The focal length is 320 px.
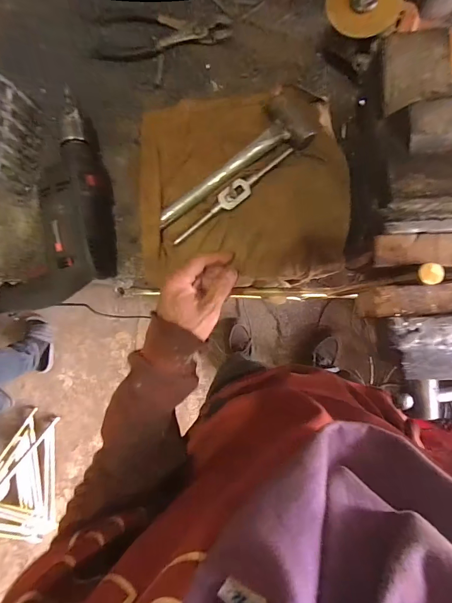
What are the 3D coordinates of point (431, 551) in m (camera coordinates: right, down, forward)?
(0.095, 0.116, 0.150)

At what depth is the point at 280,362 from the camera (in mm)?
1309

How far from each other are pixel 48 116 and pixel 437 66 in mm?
511

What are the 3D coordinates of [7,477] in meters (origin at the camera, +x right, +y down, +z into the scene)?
(-0.867, 0.698, 1.283)

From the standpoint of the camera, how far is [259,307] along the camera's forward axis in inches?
51.64

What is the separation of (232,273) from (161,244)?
0.423 ft

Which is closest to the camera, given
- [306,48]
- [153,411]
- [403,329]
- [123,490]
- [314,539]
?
[314,539]

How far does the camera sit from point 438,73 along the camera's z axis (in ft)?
1.014

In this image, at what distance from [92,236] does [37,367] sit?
1083 mm

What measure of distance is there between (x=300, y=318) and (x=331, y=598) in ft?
3.872

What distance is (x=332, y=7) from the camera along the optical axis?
0.366 meters

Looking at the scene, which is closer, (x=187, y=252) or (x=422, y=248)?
(x=422, y=248)

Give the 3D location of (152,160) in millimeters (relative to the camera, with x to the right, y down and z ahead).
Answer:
(-105, -201, 463)

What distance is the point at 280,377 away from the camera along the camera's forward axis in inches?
17.29

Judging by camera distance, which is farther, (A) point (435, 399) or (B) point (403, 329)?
(A) point (435, 399)

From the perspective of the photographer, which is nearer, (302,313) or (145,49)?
(145,49)

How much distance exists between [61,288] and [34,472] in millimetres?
1304

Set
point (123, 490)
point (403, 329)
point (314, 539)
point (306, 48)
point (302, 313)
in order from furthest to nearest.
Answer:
point (302, 313) > point (306, 48) > point (123, 490) > point (403, 329) > point (314, 539)

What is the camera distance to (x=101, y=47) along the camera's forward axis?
1.527 ft

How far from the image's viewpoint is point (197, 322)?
0.357 metres

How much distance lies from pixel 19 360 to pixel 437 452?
149.9 cm

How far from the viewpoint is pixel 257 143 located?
44.3 centimetres

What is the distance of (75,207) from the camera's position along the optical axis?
16.60 inches
